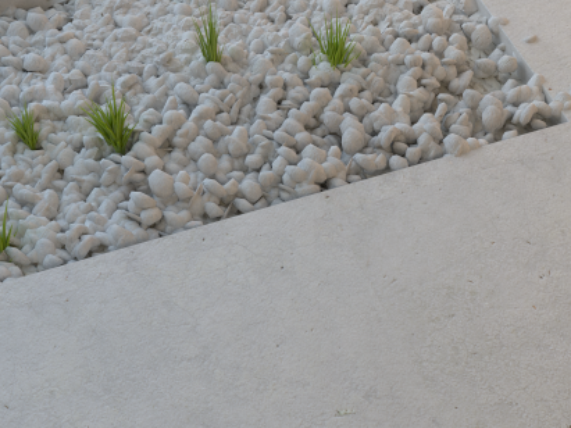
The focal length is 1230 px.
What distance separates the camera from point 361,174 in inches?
91.4

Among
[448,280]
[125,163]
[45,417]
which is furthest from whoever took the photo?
[125,163]

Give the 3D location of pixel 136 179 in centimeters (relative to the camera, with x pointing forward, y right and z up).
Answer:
(225, -26, 6)

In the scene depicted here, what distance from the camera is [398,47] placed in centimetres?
246

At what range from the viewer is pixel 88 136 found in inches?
91.0

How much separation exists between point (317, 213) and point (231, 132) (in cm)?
25

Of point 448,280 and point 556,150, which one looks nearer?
point 448,280

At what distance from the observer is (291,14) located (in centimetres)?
257

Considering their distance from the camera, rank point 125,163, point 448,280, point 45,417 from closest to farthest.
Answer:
point 45,417, point 448,280, point 125,163

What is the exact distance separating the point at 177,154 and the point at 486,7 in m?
0.74

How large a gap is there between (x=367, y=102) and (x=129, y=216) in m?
0.50

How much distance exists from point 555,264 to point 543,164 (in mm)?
240

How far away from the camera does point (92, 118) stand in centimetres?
229

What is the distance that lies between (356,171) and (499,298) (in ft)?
1.34

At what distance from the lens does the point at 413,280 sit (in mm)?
2084

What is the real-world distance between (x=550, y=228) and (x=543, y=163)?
16 cm

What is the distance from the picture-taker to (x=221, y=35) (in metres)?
2.53

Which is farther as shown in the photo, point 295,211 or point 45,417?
point 295,211

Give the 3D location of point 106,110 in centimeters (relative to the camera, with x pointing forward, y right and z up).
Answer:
(236, -33, 19)

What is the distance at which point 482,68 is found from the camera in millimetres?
2472

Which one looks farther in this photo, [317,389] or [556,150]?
[556,150]

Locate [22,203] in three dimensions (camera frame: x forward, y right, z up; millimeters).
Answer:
(2280, -469, 16)

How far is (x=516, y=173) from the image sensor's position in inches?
88.5
